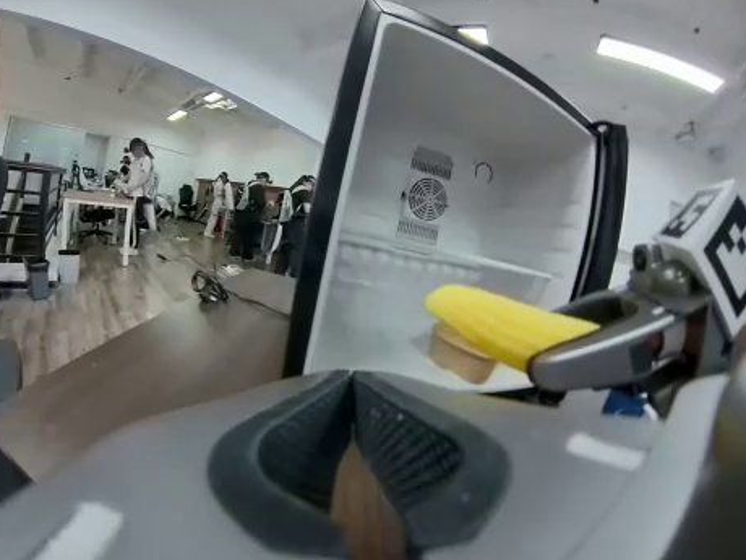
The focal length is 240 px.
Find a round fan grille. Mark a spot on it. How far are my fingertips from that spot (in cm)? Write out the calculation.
Where the fingertips would meet: at (364, 360), depth ≈ 11.0 cm
Round fan grille: at (428, 200), depth ≈ 45.7 cm
Forward = object depth - fingertip depth = 45.7 - 11.0 = 34.7 cm
Right of the fingertips ≈ 15.0 cm
Down from the fingertips ≈ -14.6 cm
Distance = √(forward² + right² + down²) = √(34.7² + 15.0² + (-14.6)²) = 40.5 cm
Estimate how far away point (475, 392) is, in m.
0.288
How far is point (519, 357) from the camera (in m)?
0.135
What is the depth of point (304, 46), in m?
2.896
